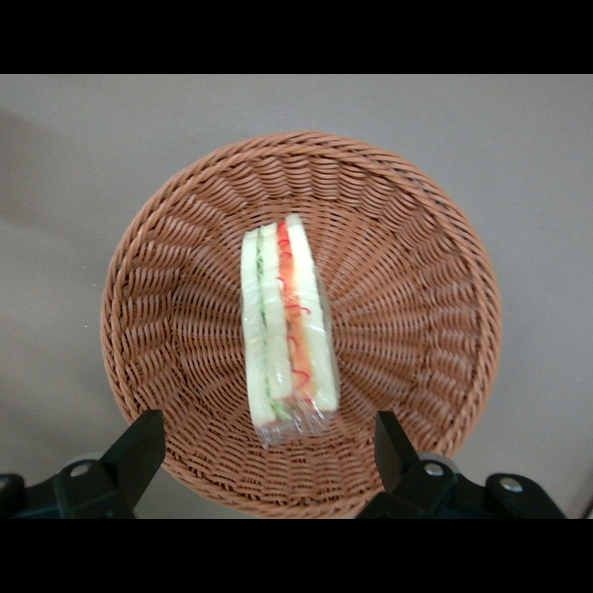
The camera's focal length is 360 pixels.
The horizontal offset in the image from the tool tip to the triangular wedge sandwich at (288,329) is 0.6 centimeters to the right.
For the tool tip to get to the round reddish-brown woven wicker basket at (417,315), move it 11.1 centimeters to the right, 1.8 centimeters up and 13.9 centimeters forward.
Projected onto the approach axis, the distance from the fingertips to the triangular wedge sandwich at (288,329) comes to 5.3 centimeters.
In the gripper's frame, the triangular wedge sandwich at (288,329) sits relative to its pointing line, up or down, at 2.8 centimeters up.
